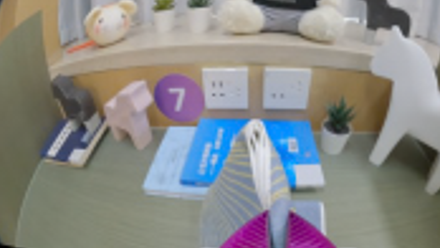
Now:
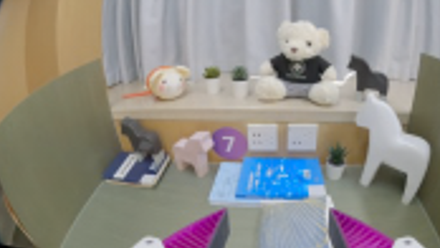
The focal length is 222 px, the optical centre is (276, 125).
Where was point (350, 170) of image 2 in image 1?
[355, 141]
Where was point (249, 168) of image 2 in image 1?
[205, 135]
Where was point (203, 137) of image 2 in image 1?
[135, 90]
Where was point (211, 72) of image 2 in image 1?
[162, 2]
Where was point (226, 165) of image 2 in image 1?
[174, 132]
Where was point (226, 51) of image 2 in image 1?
out of view
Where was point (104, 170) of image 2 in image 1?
[41, 147]
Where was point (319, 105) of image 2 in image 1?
[315, 40]
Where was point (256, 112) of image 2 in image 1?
[216, 49]
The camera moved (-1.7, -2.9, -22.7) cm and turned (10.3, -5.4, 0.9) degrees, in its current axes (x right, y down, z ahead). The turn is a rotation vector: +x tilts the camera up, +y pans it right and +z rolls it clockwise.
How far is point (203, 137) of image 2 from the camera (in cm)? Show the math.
In image 1: (135, 90)
Lens distortion: too large to triangulate
Depth ~ 58.6 cm
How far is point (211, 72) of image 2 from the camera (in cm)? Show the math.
In image 1: (162, 2)
Lens distortion: too large to triangulate
Depth ~ 72.4 cm
